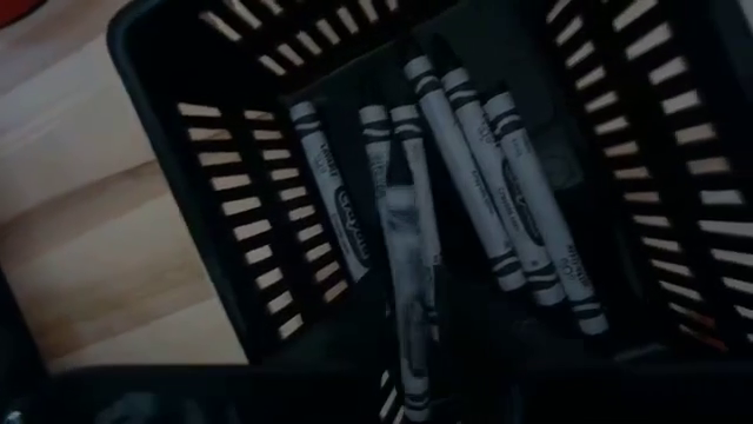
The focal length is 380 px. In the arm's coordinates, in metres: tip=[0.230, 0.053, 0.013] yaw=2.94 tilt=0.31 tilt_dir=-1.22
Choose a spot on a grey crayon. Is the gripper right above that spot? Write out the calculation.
Grey crayon: pixel (408, 309)
Going straight down, the gripper lands at: (416, 277)
Gap right in the image ≈ -0.002 m
Gap up in the image ≈ -0.010 m
Image right, in the arm's axes = (cos(yaw), sin(yaw)) = (cos(2.94), sin(2.94)) = (-0.980, 0.200)
Image up, in the arm's axes = (-sin(yaw), cos(yaw)) = (-0.200, -0.980)
Move = gap right × image right + gap up × image up = -0.002 × (-0.980, 0.200) + (-0.010) × (-0.200, -0.980) = (0.004, 0.009) m
Target = tip + move = (0.230, 0.053) + (0.004, 0.009) = (0.234, 0.062) m
Length of the move = √(0.004² + 0.009²) = 0.010 m
Lined up (within 0.02 m)? 0.010 < 0.02, so yes
